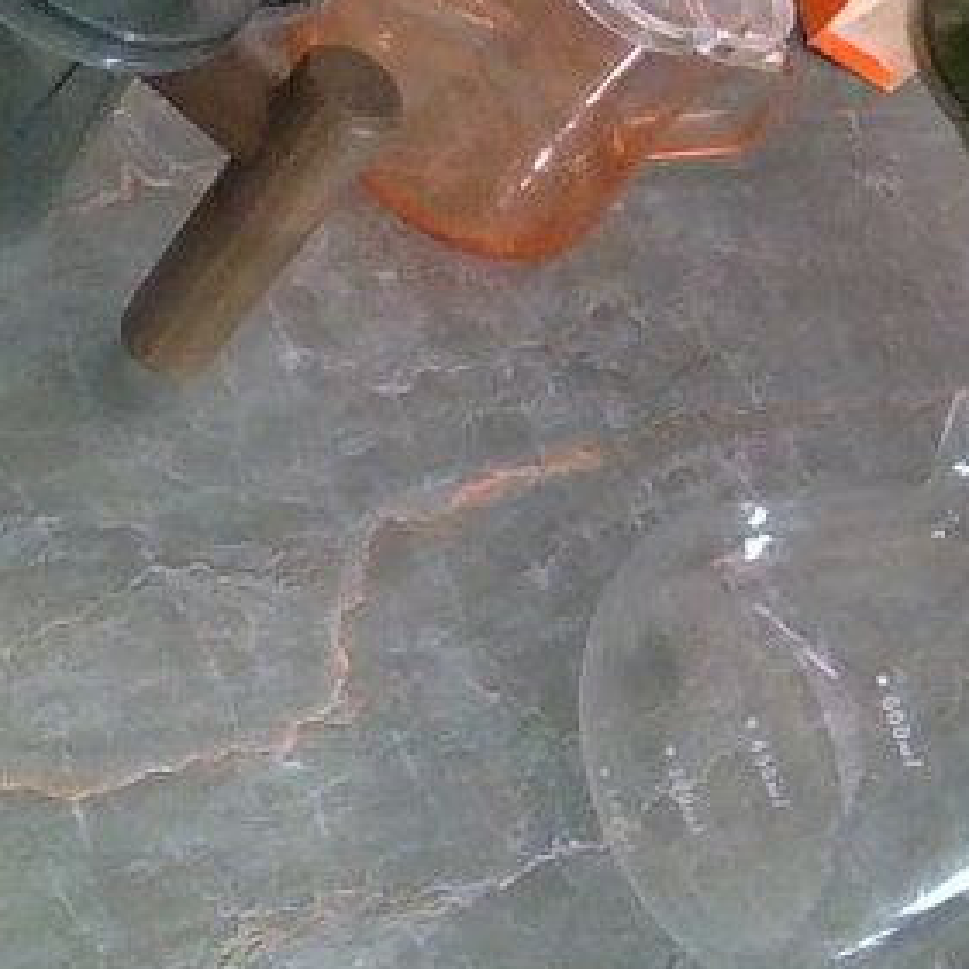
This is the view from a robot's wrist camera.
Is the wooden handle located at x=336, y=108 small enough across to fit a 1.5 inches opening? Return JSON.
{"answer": true}
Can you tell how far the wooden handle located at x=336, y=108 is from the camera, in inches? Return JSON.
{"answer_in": 8.6}
